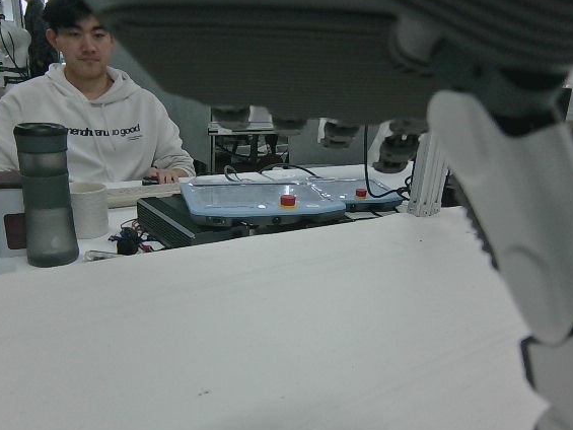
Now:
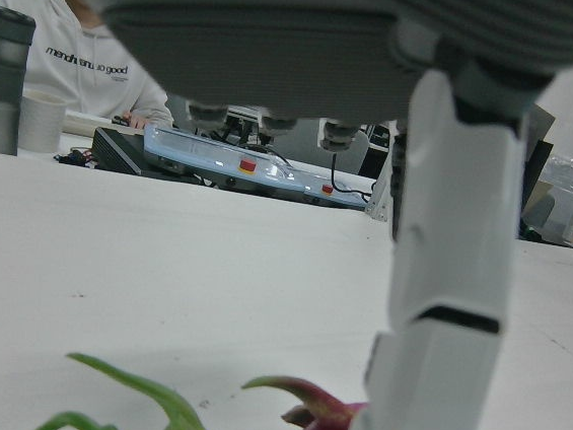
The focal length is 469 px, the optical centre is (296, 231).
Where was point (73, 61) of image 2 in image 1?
[89, 133]
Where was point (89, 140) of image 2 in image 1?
[132, 210]
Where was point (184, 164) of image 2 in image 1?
[230, 218]
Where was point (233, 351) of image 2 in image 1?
[352, 407]
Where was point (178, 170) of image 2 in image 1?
[227, 224]
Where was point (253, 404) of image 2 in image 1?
out of view
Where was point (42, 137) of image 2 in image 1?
[93, 223]
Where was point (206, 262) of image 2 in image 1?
[291, 319]
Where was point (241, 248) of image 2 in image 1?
[315, 293]
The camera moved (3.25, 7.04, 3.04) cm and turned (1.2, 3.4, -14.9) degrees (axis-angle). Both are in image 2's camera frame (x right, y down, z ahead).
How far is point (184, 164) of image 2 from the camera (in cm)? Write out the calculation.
Match in image 1: (230, 218)
Lens distortion: small
Corrected for the turn = (230, 218) rotated by (-1.2, -3.4, 14.9) degrees = (206, 207)
Disparity in y = 207 - 164 = 43 px
Pixels from centre = 207 - 231 = -24 px
Depth = (focal length * move down - pixels from centre * move ahead) / disparity = (469 * 7.04 - (-24) * 3.04) / 43 = (3301.76 - (-72.96)) / 43 = 3374.72 / 43 = 78.5 cm
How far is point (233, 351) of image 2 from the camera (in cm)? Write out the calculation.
Match in image 1: (352, 407)
Lens distortion: small
Corrected for the turn = (352, 407) rotated by (-1.2, -3.4, 14.9) degrees = (276, 423)
Disparity in y = 423 - 351 = 72 px
Pixels from centre = 423 - 231 = 192 px
Depth = (focal length * move down - pixels from centre * move ahead) / disparity = (469 * 7.04 - 192 * 3.04) / 72 = (3301.76 - 583.68) / 72 = 2718.08 / 72 = 37.8 cm
